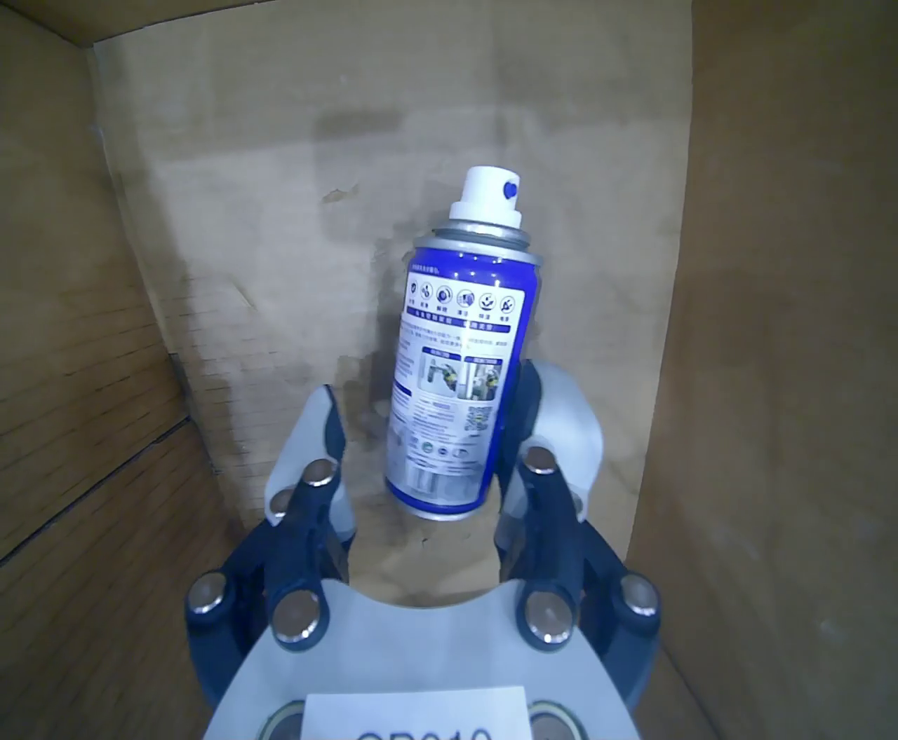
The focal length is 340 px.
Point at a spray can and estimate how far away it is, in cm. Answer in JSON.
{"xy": [472, 286], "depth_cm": 9.4}
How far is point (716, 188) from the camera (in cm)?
11.2
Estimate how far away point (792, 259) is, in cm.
9.0
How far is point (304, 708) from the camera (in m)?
0.047
